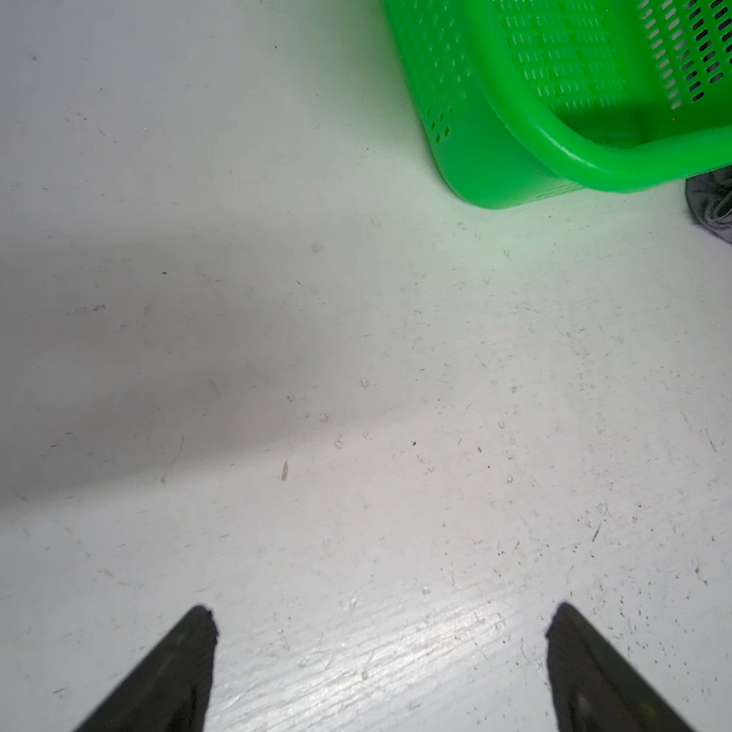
The lateral correction needed for the green basket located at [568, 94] is to the right.
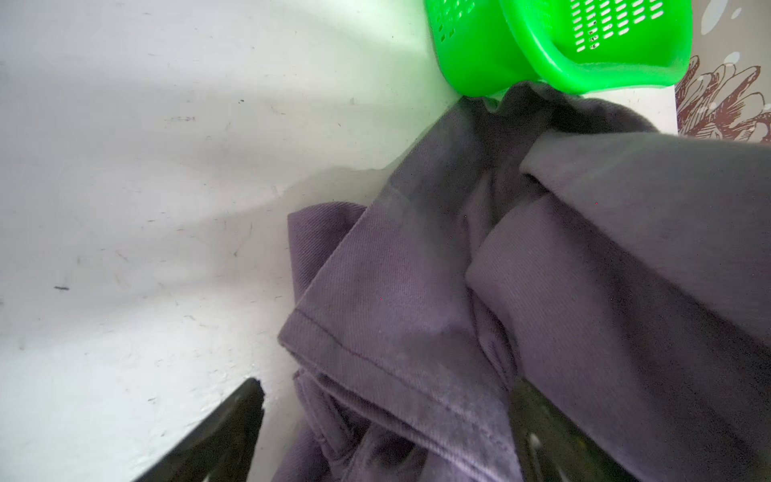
The lateral correction needed for the basket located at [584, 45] is to the right.
